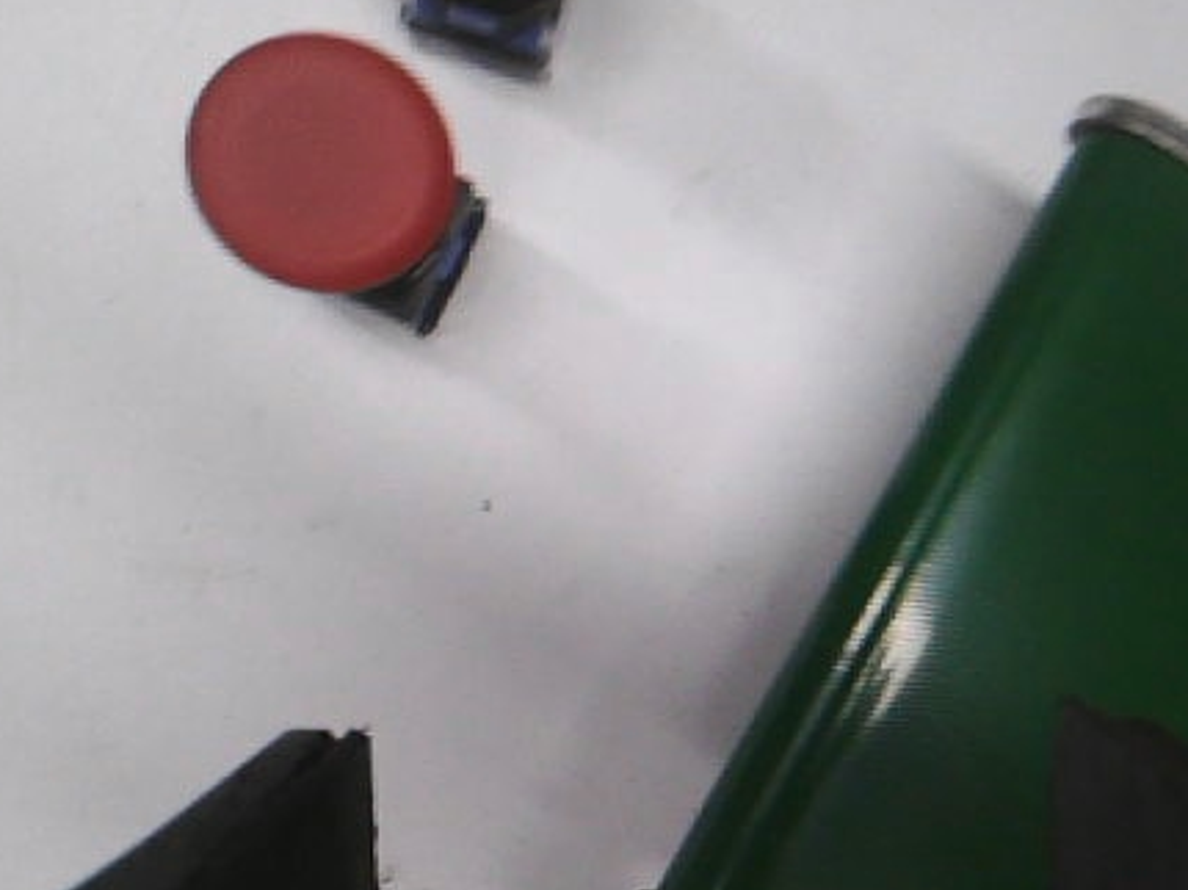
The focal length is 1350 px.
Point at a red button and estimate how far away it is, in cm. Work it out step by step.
Pixel: (319, 147)
Edge pixels: (189, 163), (454, 163)
Size in the image = 454 - 189 = 265 px
Actual size ≈ 3.8 cm
Depth = focal length · actual size / size in the image = 1350 · 3.8 / 265 = 19.4 cm
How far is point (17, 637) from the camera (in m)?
0.266
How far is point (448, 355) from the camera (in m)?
0.276
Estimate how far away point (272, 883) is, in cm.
9.5
